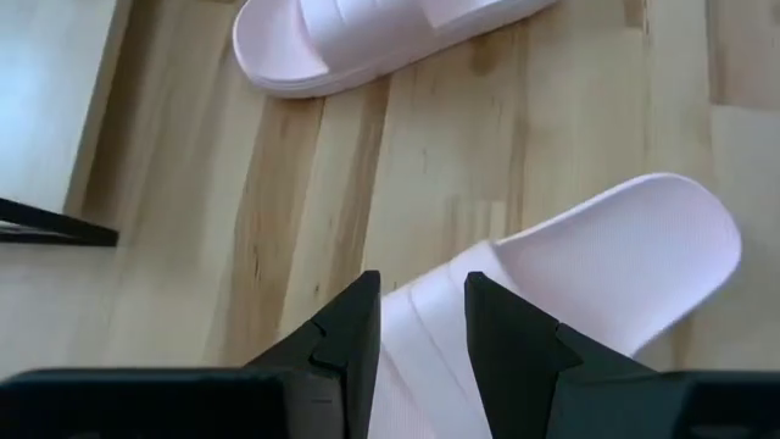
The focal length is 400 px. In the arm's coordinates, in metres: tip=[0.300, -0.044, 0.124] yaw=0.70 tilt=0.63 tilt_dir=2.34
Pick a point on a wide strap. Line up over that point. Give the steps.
Wide strap: pixel (361, 29)
Spot straight below the gripper: (422, 314)
Offset right in the image ≈ -0.034 m
Offset up in the image ≈ 0.174 m
Image right, in the arm's axes = (cos(yaw), sin(yaw)) = (cos(0.70), sin(0.70)) = (0.765, 0.644)
Image up, in the arm's axes = (-sin(yaw), cos(yaw)) = (-0.644, 0.765)
Move = offset right × image right + offset up × image up = -0.034 × (0.765, 0.644) + 0.174 × (-0.644, 0.765) = (-0.138, 0.111) m
Target = tip + move = (0.300, -0.044) + (-0.138, 0.111) = (0.162, 0.067) m
Length of the move = √((-0.138)² + 0.111²) = 0.177 m
Already lined up (within 0.02 m)? 0.177 ≥ 0.02, so no
